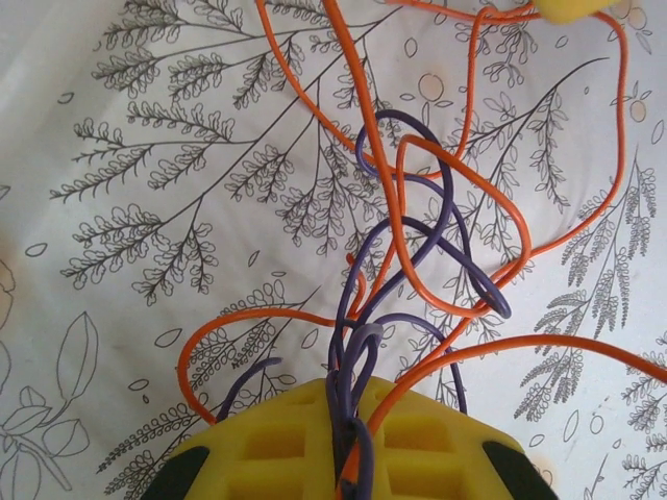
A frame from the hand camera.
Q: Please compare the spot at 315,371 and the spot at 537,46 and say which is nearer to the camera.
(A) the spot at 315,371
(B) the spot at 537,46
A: (A)
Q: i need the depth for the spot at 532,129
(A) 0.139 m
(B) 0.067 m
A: (A)
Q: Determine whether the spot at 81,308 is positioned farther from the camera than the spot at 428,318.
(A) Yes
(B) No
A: (B)
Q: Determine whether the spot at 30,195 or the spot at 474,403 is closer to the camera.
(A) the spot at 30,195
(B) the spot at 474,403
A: (A)
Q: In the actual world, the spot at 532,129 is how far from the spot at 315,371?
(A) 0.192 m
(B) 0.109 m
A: (B)
